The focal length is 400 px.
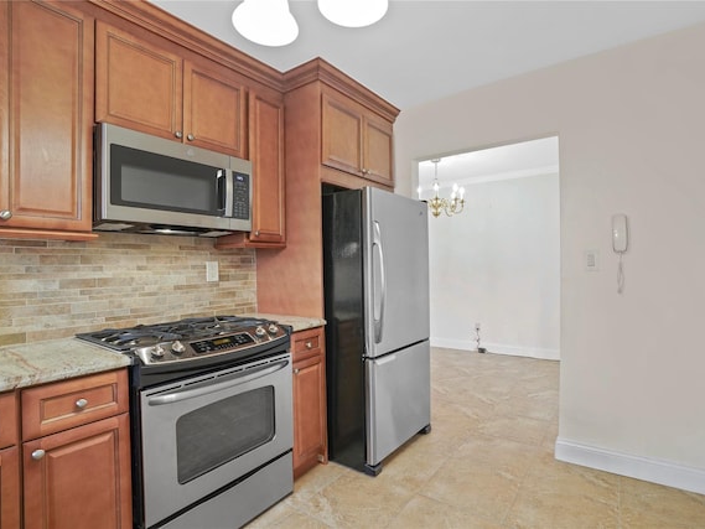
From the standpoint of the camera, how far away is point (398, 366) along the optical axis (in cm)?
253

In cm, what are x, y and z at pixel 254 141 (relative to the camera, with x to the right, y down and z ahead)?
(-58, -72, 240)

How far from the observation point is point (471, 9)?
6.44ft

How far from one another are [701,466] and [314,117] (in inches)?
114

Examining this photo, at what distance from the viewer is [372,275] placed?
2315 mm

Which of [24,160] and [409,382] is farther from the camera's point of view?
[409,382]

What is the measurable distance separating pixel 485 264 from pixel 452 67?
11.0 feet

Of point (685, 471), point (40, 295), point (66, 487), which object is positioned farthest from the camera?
point (685, 471)

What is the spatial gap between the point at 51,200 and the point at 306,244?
1.28 m

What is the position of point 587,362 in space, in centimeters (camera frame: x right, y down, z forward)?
(144, 60, 244)

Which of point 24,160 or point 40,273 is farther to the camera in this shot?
point 40,273

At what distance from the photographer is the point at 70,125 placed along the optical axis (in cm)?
166

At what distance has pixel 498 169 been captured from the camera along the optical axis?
498cm

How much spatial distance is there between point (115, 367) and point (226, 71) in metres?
1.65

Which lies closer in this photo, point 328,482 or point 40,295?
point 40,295

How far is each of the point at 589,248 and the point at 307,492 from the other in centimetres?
215

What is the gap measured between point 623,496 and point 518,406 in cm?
129

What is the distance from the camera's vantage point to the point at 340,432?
2.47 metres

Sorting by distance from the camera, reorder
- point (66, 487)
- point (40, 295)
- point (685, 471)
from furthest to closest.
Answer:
1. point (685, 471)
2. point (40, 295)
3. point (66, 487)

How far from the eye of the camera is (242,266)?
2748 mm

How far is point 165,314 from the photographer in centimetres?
229

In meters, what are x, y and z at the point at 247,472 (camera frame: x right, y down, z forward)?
(-0.49, 0.98, 1.91)

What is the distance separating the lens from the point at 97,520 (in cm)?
144
